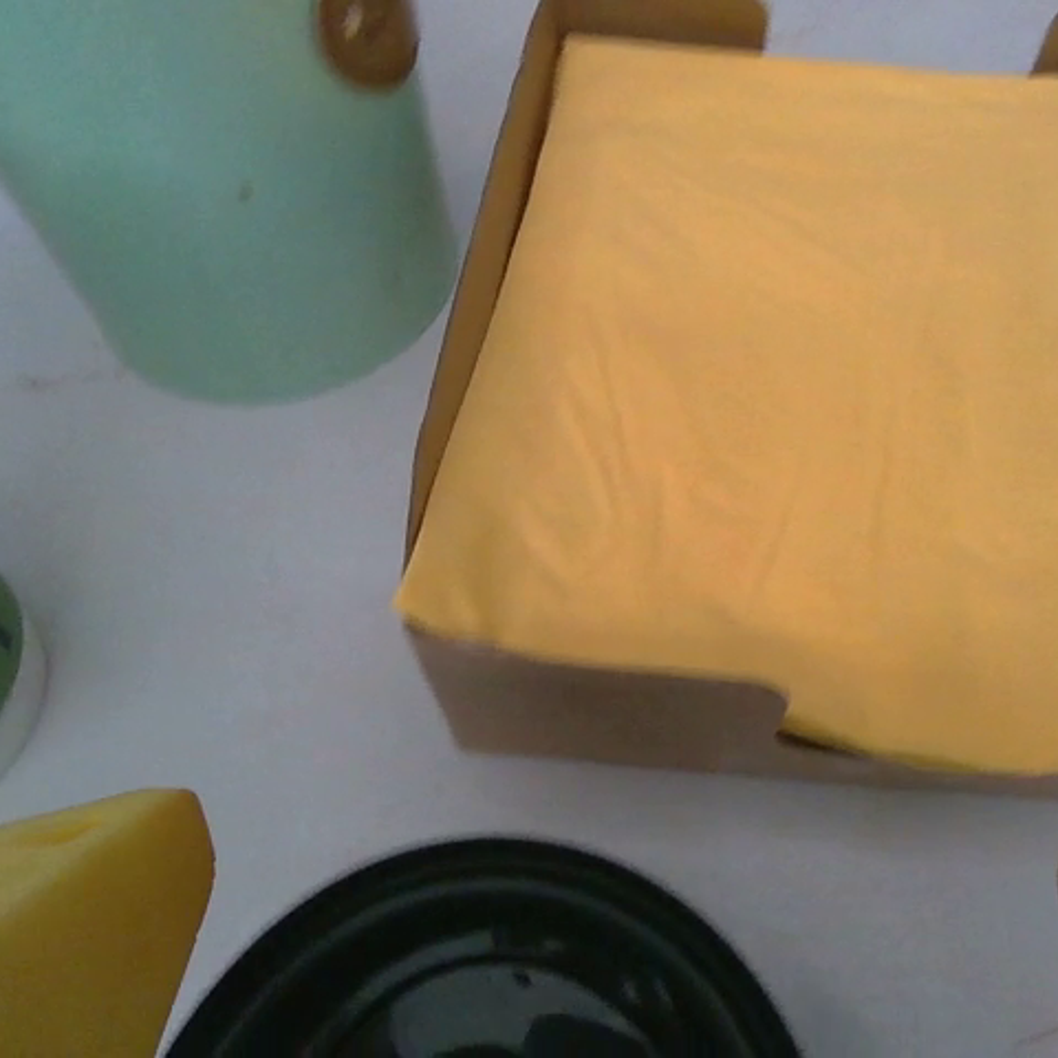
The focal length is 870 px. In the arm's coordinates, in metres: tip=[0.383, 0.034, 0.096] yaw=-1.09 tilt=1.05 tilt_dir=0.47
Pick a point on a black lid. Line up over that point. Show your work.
Black lid: at (490, 946)
Where the gripper would land: (631, 899)
Offset right in the image ≈ -0.020 m
Offset up in the image ≈ -0.006 m
Image right, in the arm's axes = (cos(yaw), sin(yaw)) = (cos(-1.09), sin(-1.09)) = (0.462, -0.887)
Image up, in the arm's axes = (-sin(yaw), cos(yaw)) = (0.887, 0.462)
Move = offset right × image right + offset up × image up = -0.020 × (0.462, -0.887) + (-0.006) × (0.887, 0.462) = (-0.015, 0.015) m
Goal = tip + move = (0.383, 0.034) + (-0.015, 0.015) = (0.368, 0.049) m
Length of the move = √((-0.015)² + 0.015²) = 0.021 m
Lined up before the move (within 0.02 m)? 0.021 ≥ 0.02, so no
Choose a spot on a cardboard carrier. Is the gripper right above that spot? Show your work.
Cardboard carrier: at (505, 704)
Where the gripper would land: (631, 899)
Offset right in the image ≈ -0.022 m
Offset up in the image ≈ 0.033 m
Image right, in the arm's axes = (cos(yaw), sin(yaw)) = (cos(-1.09), sin(-1.09)) = (0.462, -0.887)
Image up, in the arm's axes = (-sin(yaw), cos(yaw)) = (0.887, 0.462)
Move = offset right × image right + offset up × image up = -0.022 × (0.462, -0.887) + 0.033 × (0.887, 0.462) = (0.019, 0.035) m
Goal = tip + move = (0.383, 0.034) + (0.019, 0.035) = (0.402, 0.069) m
Length of the move = √(0.019² + 0.035²) = 0.040 m
Lined up (within 0.02 m)? 0.040 ≥ 0.02, so no
